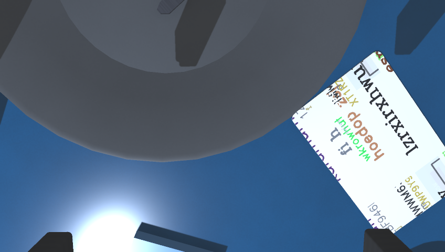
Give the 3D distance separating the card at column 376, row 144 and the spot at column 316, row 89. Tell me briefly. roughly 53 millimeters
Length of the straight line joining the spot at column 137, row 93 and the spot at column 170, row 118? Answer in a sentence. I get 19 millimeters.
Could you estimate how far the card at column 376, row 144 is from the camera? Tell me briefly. Maybe 180 millimeters.
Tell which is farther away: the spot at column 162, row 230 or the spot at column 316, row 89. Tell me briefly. The spot at column 162, row 230, by depth.
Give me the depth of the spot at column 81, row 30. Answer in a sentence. It's 161 millimeters away.
